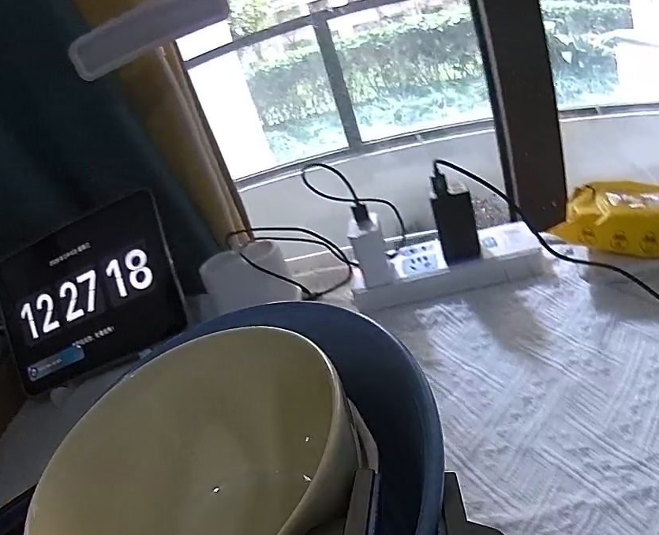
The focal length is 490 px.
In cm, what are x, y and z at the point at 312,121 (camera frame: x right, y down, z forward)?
(-8.6, -62.9, 202.5)

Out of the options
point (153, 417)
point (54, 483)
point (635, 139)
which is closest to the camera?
point (54, 483)

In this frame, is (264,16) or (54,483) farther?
(264,16)

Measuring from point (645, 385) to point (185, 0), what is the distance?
1.568 feet

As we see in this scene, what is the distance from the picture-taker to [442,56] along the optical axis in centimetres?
181.2

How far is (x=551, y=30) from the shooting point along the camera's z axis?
1.709 metres

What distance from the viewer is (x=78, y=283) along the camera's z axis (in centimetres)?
52.5

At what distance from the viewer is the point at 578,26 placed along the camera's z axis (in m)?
1.679

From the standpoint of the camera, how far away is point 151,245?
1.739 feet

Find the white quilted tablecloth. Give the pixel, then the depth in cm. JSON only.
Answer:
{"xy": [643, 471], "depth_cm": 22.0}

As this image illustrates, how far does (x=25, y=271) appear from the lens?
0.525 meters

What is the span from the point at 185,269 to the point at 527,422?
1.383ft

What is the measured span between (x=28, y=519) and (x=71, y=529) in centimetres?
1.7

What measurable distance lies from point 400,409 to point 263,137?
2.076 meters

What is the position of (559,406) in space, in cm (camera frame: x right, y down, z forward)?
(15.4, 9.1, 29.0)

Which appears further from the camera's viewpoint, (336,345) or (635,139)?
(635,139)

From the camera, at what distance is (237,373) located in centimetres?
17.1

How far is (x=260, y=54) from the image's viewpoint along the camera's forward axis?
1.895 m
